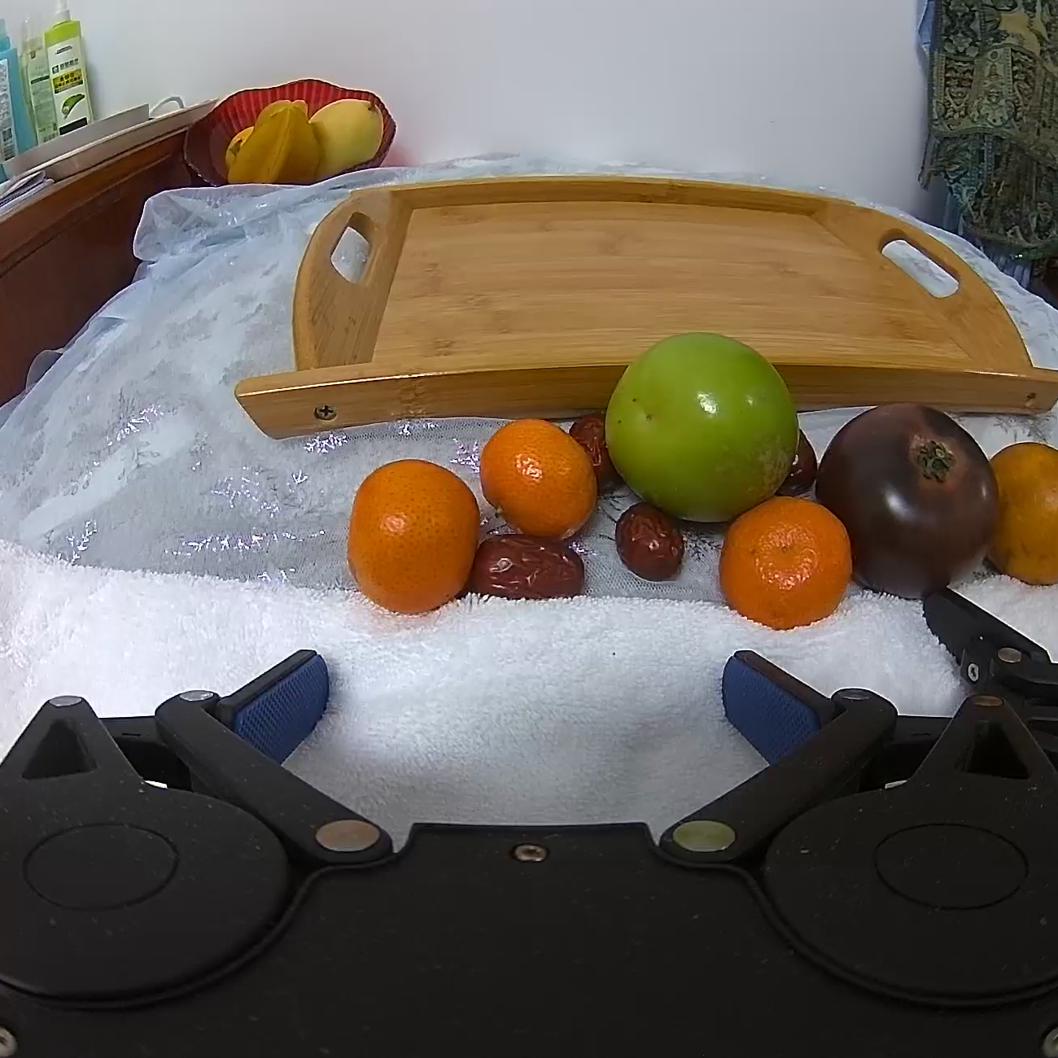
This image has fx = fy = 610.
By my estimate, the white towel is 15.6 cm from the camera.
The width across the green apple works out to 5.6 cm.
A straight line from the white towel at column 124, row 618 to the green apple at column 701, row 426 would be 18.1 cm long.
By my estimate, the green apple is 16.1 cm from the camera.
